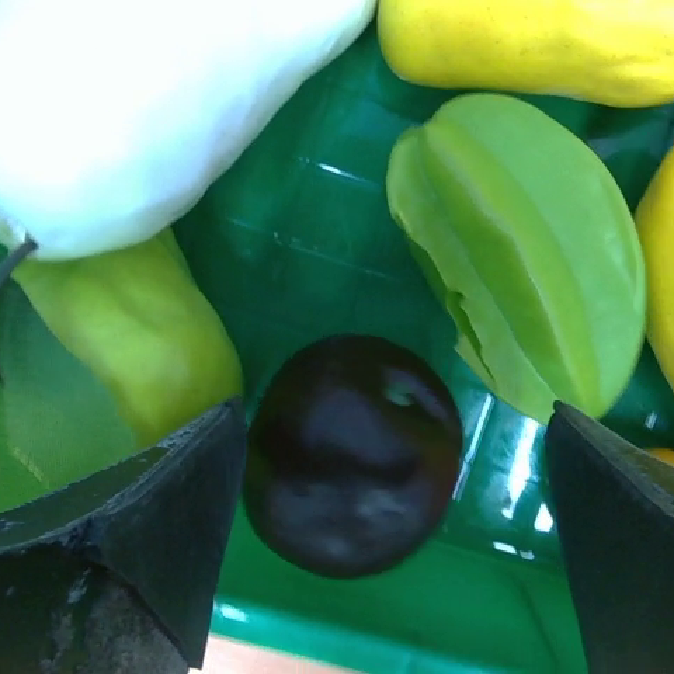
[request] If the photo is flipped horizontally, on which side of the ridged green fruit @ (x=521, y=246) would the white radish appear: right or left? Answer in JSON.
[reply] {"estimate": "right"}
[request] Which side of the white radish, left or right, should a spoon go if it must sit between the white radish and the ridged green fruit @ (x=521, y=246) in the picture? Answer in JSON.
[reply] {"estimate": "right"}
